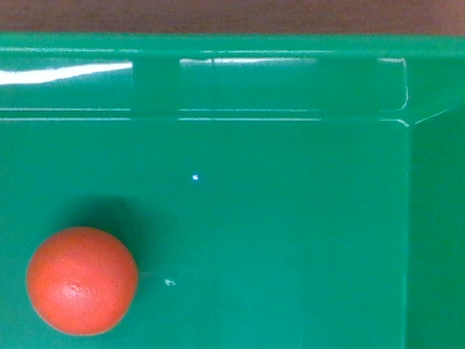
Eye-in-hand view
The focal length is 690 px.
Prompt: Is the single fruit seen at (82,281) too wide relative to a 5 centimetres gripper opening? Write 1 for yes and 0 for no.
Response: 1

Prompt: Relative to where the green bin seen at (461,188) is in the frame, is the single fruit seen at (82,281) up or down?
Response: down

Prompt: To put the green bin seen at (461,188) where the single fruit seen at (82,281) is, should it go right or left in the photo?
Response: left

